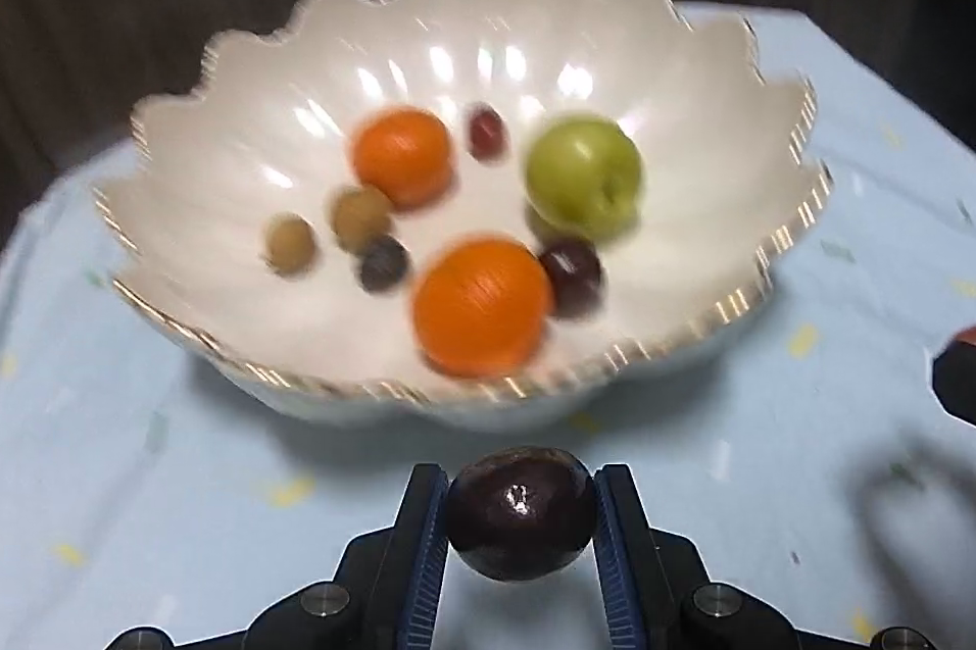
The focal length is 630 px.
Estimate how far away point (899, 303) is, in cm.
22.9
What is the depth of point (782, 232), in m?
0.178
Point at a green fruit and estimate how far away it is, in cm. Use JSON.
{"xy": [580, 171], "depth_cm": 22.5}
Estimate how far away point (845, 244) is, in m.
0.252
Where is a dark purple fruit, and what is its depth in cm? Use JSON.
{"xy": [524, 507], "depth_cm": 10.4}
